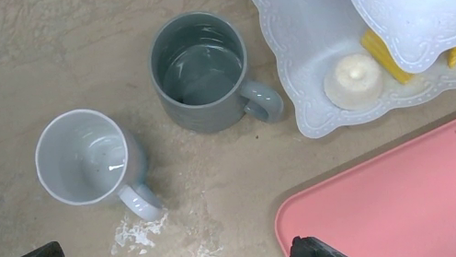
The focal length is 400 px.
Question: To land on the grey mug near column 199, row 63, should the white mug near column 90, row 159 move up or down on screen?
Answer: Up.

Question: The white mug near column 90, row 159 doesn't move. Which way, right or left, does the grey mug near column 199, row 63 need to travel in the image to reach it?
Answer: Left.

